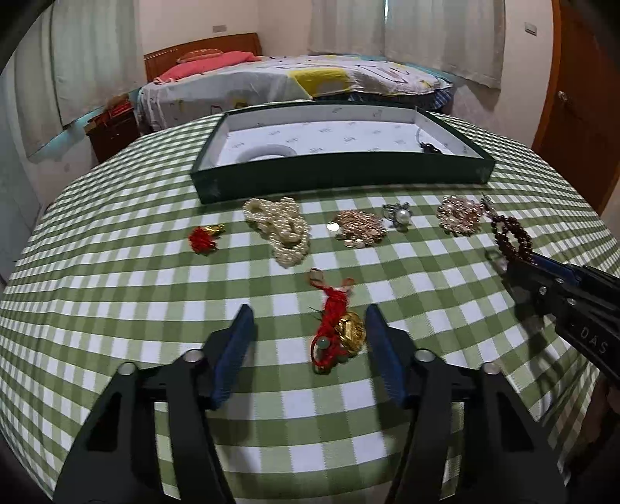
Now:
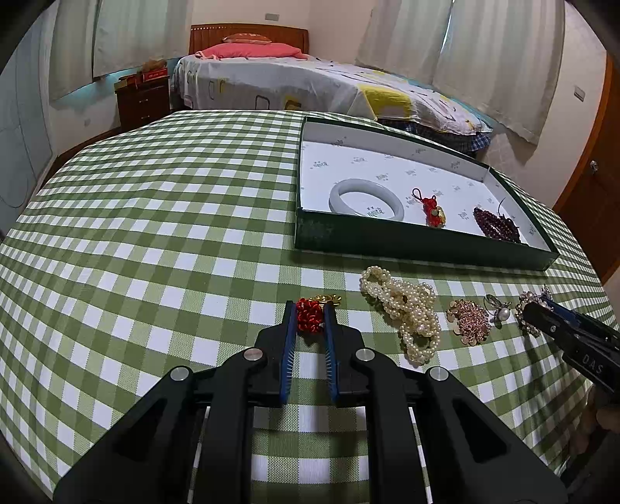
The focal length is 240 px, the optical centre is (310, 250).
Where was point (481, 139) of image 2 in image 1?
[442, 96]
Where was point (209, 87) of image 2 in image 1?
[170, 109]
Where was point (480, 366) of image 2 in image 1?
[371, 266]
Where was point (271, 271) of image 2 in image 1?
[183, 222]
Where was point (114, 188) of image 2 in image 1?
[91, 205]
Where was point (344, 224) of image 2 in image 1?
[226, 173]
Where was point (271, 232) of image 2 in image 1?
[188, 199]
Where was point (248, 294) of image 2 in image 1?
[166, 239]
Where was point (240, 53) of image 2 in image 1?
[195, 70]
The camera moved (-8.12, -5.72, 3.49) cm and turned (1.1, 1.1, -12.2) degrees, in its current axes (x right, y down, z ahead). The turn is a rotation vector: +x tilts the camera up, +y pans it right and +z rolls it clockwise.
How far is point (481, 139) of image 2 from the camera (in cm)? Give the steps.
In image 1: (442, 96)
Lens distortion: too large to triangulate
Depth ≈ 109.1 cm
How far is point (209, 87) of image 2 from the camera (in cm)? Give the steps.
In image 1: (170, 109)
Lens distortion: too large to triangulate
Depth ≈ 99.0 cm
